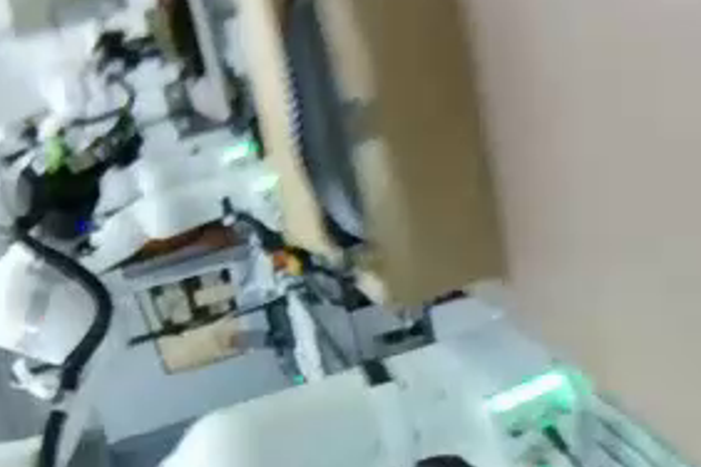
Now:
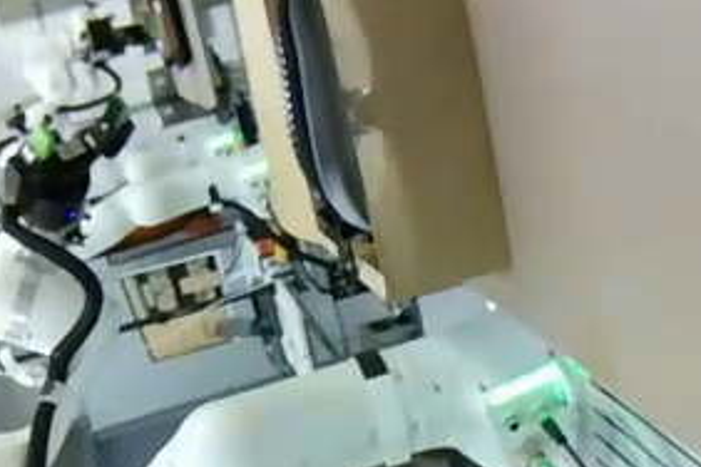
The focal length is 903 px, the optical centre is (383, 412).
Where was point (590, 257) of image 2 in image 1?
[580, 261]
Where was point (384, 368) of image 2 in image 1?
[387, 376]
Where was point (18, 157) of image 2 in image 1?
[29, 170]
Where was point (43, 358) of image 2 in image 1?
[55, 369]
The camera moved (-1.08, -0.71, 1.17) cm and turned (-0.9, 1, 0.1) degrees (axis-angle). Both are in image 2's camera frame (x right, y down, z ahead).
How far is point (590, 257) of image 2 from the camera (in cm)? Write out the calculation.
Match in image 1: (580, 261)
Lens distortion: small
Without the rotation = (580, 261) rotated by (0.9, -1, -0.1) degrees = (564, 247)
Parallax in x = 564 - 590 = -26 px
Pixels from centre = 564 - 383 = 181 px
Depth = (focal length × move right - pixels from centre × move ahead) / parallax = (903 × (-1.08) - 181 × 1.17) / (-26) = (-975.24 - 211.77) / (-26) = -1187.01 / (-26) = 45.7 cm
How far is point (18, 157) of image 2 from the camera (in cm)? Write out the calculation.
Match in image 1: (29, 170)
Lens distortion: too large to triangulate
Depth ≈ 91.2 cm
